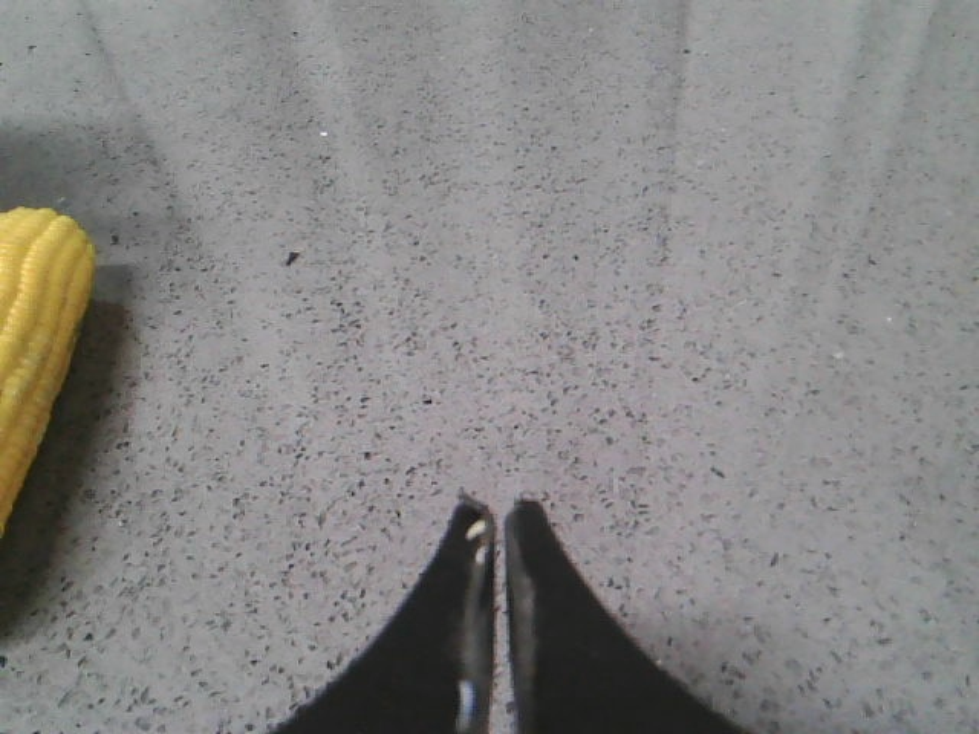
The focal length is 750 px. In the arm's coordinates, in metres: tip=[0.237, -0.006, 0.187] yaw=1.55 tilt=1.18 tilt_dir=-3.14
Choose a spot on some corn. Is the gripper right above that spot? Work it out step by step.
Corn: pixel (46, 251)
Where the gripper would land: below the image
Error right in the image ≈ -0.150 m
Error up in the image ≈ 0.147 m
Image right, in the arm's axes = (cos(yaw), sin(yaw)) = (cos(1.55), sin(1.55)) = (0.021, 1.000)
Image up, in the arm's axes = (-sin(yaw), cos(yaw)) = (-1.000, 0.021)
Move = error right × image right + error up × image up = -0.150 × (0.021, 1.000) + 0.147 × (-1.000, 0.021) = (-0.150, -0.147) m
New position = tip + move = (0.237, -0.006) + (-0.150, -0.147) = (0.087, -0.153) m
Distance to move = √((-0.150)² + (-0.147)²) = 0.210 m
Lined up (within 0.02 m)? 0.210 ≥ 0.02, so no
